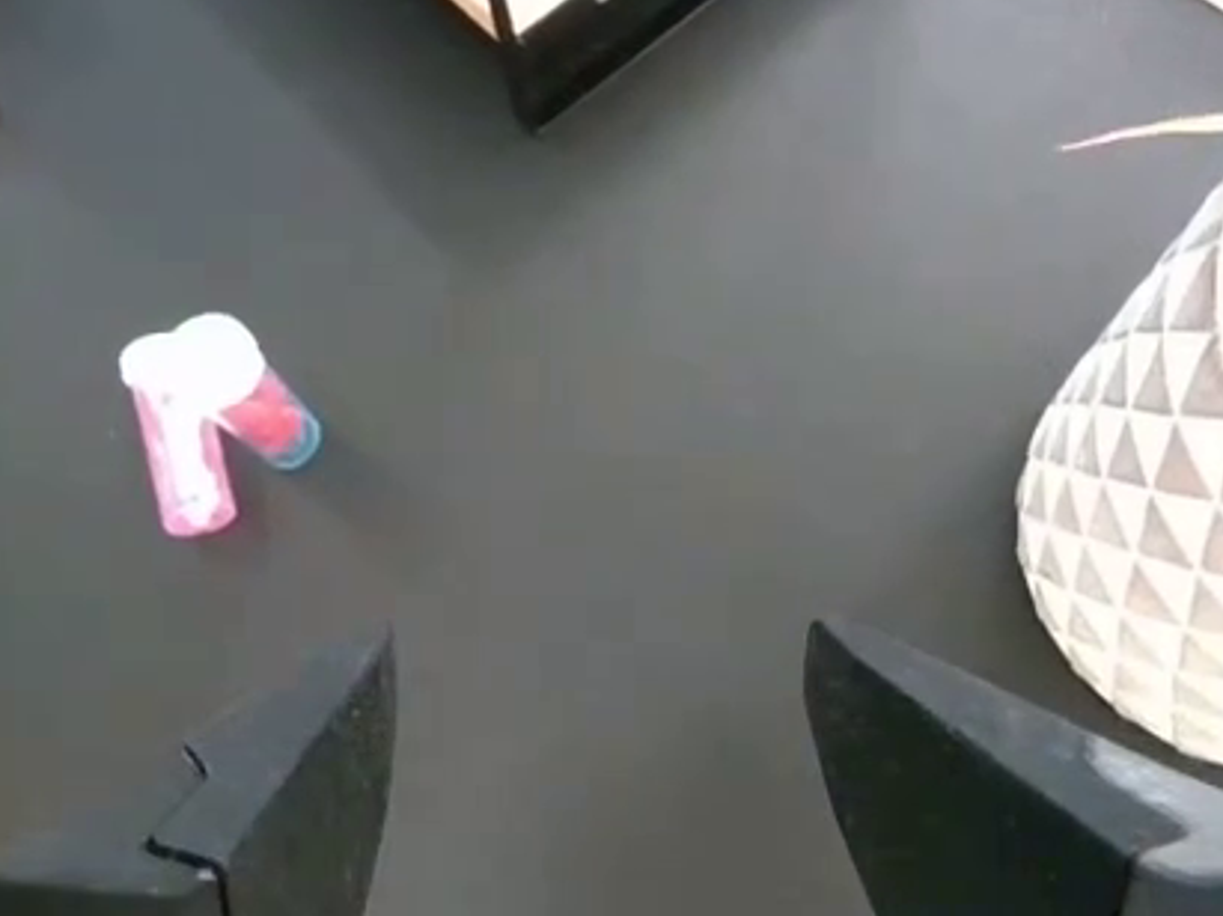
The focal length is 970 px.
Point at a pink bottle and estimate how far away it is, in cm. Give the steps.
Location: (197, 510)
Edge pixels: (152, 334), (204, 533)
Apparent size = sqrt((204 - 152)^2 + (533 - 334)^2) = 206 px
Physical size ≈ 6.9 cm
Distance from the camera = focal length * physical size / apparent size = 970 * 6.9 / 206 = 32.5 cm
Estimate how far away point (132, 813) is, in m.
0.067
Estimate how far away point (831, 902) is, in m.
0.253
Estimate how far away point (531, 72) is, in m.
0.320
